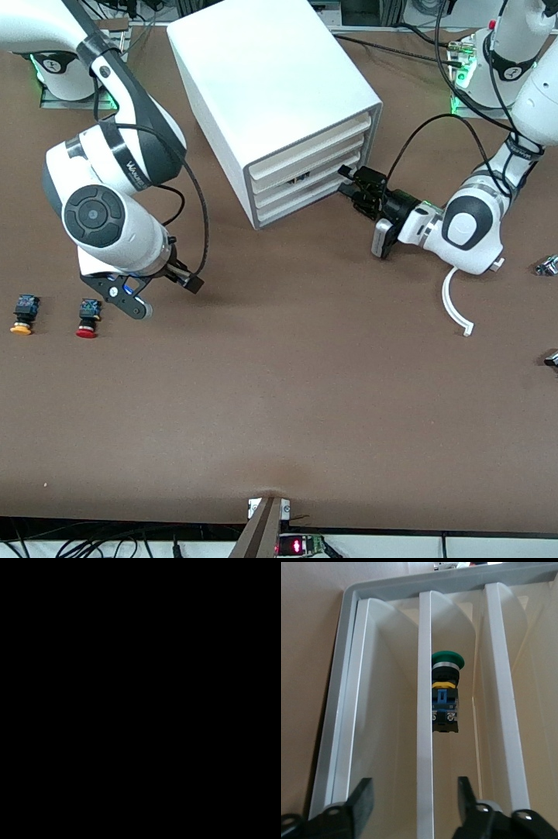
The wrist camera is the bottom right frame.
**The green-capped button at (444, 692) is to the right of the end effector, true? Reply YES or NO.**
YES

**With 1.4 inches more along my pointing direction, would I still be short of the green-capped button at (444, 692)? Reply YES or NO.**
YES

